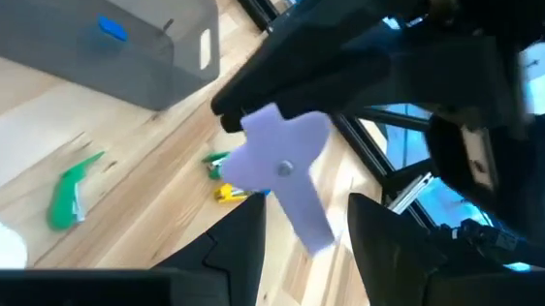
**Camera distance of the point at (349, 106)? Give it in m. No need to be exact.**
Its depth is about 0.10 m.

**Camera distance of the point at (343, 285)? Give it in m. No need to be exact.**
Its depth is about 0.47 m.

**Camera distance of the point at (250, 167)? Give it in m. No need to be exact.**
Its depth is about 0.09 m.

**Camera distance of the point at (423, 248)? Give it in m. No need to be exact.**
Its depth is about 0.07 m.

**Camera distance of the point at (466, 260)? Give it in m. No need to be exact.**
Its depth is about 0.06 m.

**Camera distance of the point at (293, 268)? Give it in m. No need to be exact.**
Its depth is about 0.41 m.

